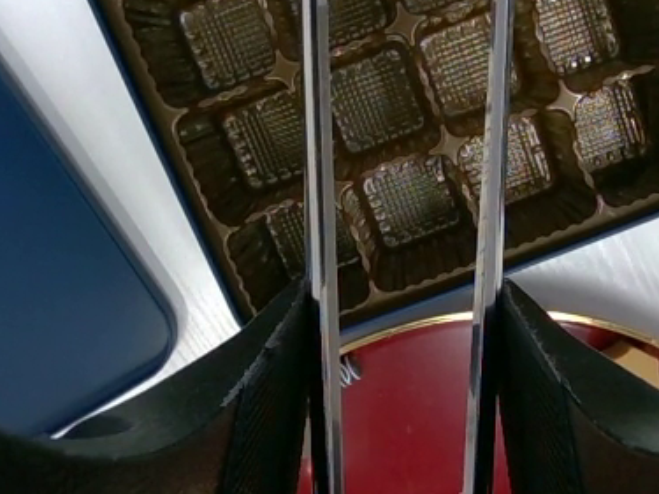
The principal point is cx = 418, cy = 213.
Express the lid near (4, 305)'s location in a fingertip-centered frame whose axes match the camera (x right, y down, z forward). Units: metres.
(-0.175, 0.021, 0.145)
